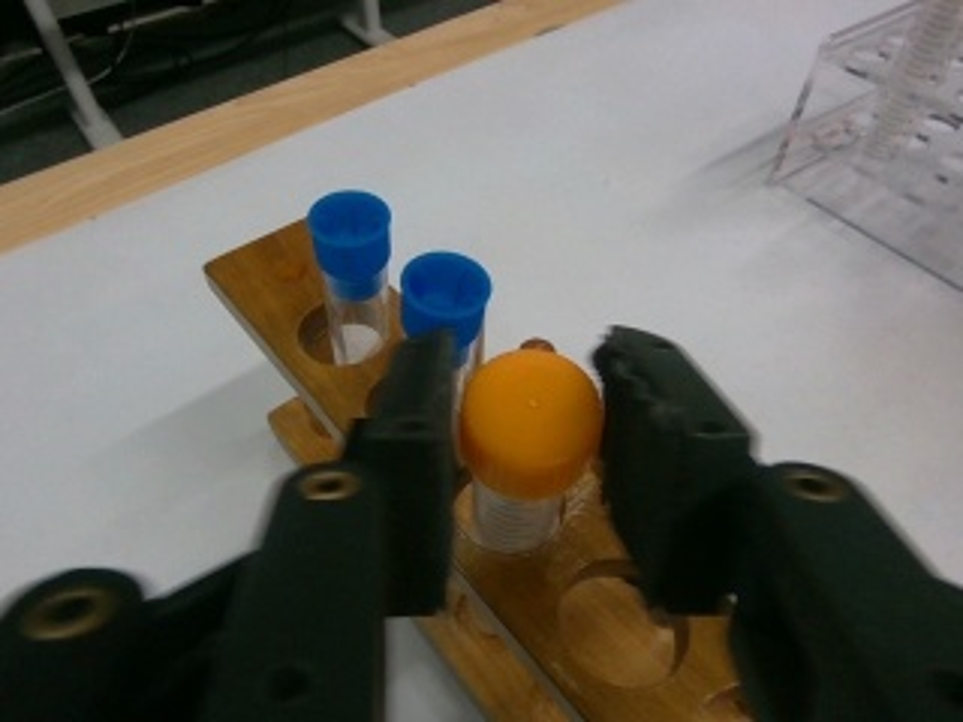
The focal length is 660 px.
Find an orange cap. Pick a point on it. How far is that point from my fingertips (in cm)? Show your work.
Where the fingertips would meet: at (525, 405), depth ≈ 11.4 cm
Orange cap: at (528, 404), depth ≈ 8.4 cm
Forward = object depth - fingertip depth = 8.4 - 11.4 = -3.0 cm
Right of the fingertips ≈ -0.2 cm
Down from the fingertips ≈ -0.2 cm
Distance = √(forward² + right² + down²) = √((-3.0)² + (-0.2)² + (-0.2)²) = 3.0 cm
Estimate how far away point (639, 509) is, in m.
0.078
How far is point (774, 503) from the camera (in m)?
0.065
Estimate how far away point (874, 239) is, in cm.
30.5
